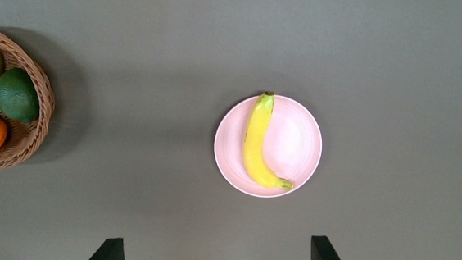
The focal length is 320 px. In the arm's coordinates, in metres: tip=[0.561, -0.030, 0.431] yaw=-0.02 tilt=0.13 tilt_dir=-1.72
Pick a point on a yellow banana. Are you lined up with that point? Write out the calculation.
Yellow banana: pixel (258, 142)
Going straight down, the gripper lands at: (234, 102)
Error right in the picture ≈ 0.042 m
Error up in the picture ≈ -0.066 m
Picture right, in the arm's axes = (cos(yaw), sin(yaw)) = (cos(-0.02), sin(-0.02)) = (1.000, -0.020)
Picture up, in the arm's axes = (-sin(yaw), cos(yaw)) = (0.020, 1.000)
Move = error right · picture right + error up · picture up = 0.042 · (1.000, -0.020) + (-0.066) · (0.020, 1.000) = (0.041, -0.067) m
New position = tip + move = (0.561, -0.030) + (0.041, -0.067) = (0.602, -0.097) m
Length of the move = √(0.041² + (-0.067)²) = 0.079 m
Lined up (within 0.02 m)? 0.079 ≥ 0.02, so no
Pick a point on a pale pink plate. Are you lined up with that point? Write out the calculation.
Pale pink plate: pixel (298, 145)
Going straight down, the gripper lands at: (234, 102)
Error right in the picture ≈ 0.119 m
Error up in the picture ≈ -0.081 m
Picture right, in the arm's axes = (cos(yaw), sin(yaw)) = (cos(-0.02), sin(-0.02)) = (1.000, -0.020)
Picture up, in the arm's axes = (-sin(yaw), cos(yaw)) = (0.020, 1.000)
Move = error right · picture right + error up · picture up = 0.119 · (1.000, -0.020) + (-0.081) · (0.020, 1.000) = (0.117, -0.083) m
New position = tip + move = (0.561, -0.030) + (0.117, -0.083) = (0.678, -0.113) m
Length of the move = √(0.117² + (-0.083)²) = 0.143 m
Lined up (within 0.02 m)? 0.143 ≥ 0.02, so no
